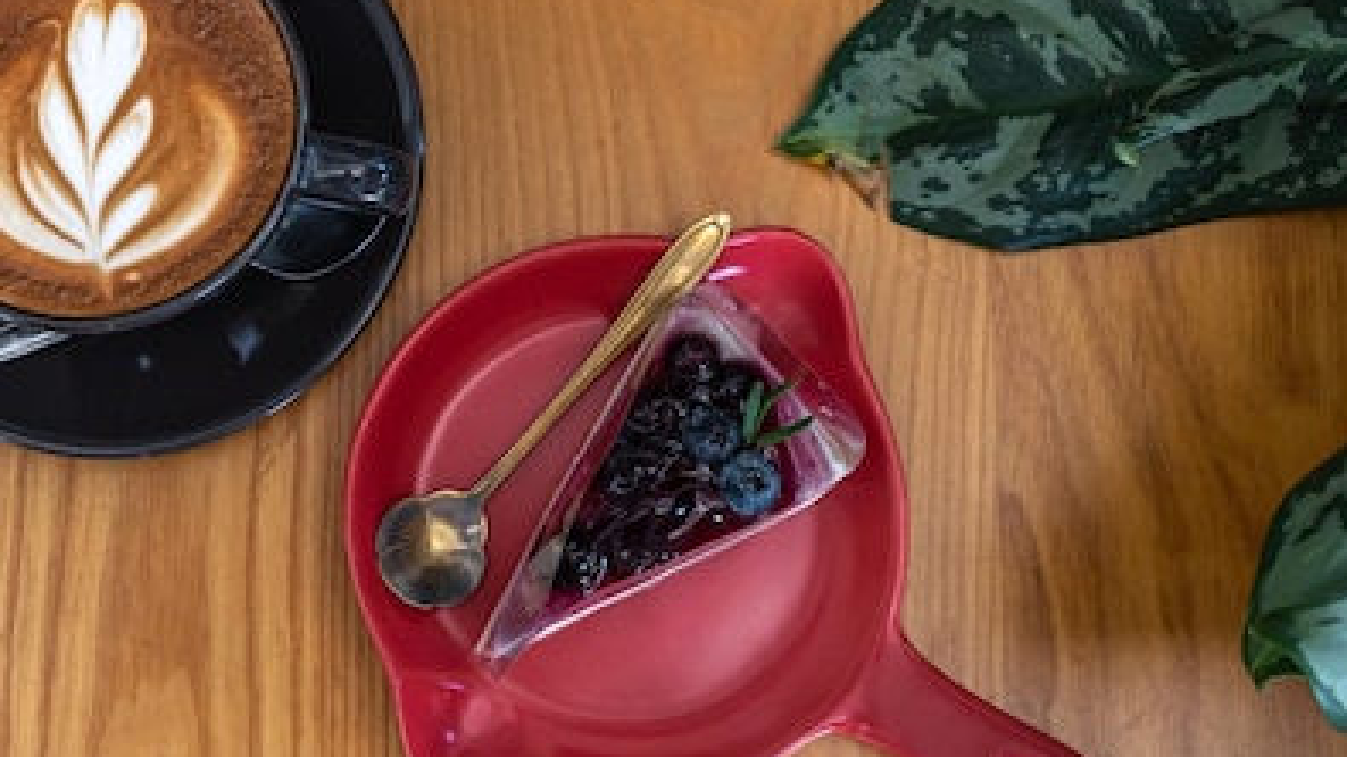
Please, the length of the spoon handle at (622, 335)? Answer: 8.9 cm
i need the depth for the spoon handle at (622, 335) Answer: 70.1 cm
